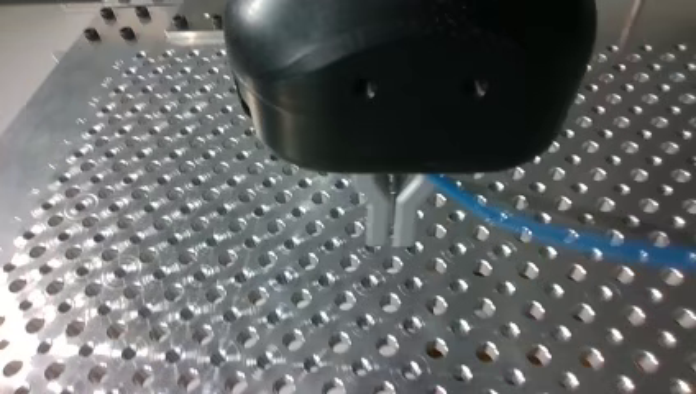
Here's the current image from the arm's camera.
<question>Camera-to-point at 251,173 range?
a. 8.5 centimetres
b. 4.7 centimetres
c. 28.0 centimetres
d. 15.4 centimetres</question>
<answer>c.</answer>
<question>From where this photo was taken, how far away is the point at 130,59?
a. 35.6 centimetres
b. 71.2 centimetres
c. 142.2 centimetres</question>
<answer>a.</answer>
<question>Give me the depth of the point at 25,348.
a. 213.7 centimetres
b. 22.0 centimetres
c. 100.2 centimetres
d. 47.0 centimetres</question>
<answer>b.</answer>
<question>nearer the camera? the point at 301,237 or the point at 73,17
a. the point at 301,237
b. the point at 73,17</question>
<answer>a.</answer>
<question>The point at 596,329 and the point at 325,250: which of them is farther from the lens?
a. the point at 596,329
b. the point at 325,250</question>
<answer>b.</answer>
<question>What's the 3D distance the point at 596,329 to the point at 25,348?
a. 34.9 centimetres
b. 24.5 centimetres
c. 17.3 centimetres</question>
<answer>b.</answer>
